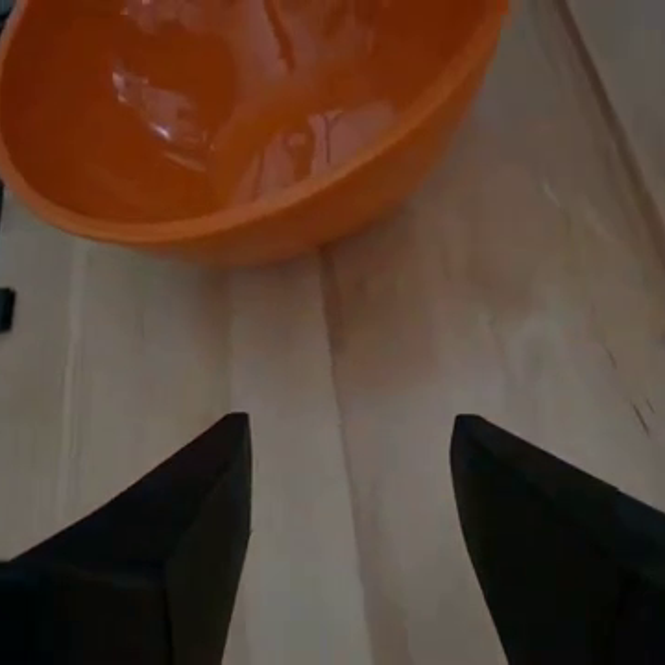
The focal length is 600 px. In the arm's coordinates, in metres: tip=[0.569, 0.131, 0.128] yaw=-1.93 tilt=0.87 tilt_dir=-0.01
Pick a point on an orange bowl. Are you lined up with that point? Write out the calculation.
Orange bowl: pixel (213, 128)
Where the gripper would land if it went straight down: (457, 529)
Offset right in the image ≈ -0.100 m
Offset up in the image ≈ 0.205 m
Image right, in the arm's axes = (cos(yaw), sin(yaw)) = (cos(-1.93), sin(-1.93)) = (-0.352, -0.936)
Image up, in the arm's axes = (-sin(yaw), cos(yaw)) = (0.936, -0.352)
Move = offset right × image right + offset up × image up = -0.100 × (-0.352, -0.936) + 0.205 × (0.936, -0.352) = (0.227, 0.021) m
Goal = tip + move = (0.569, 0.131) + (0.227, 0.021) = (0.796, 0.152) m
Distance to move = √(0.227² + 0.021²) = 0.228 m
Lined up (within 0.02 m)? 0.228 ≥ 0.02, so no
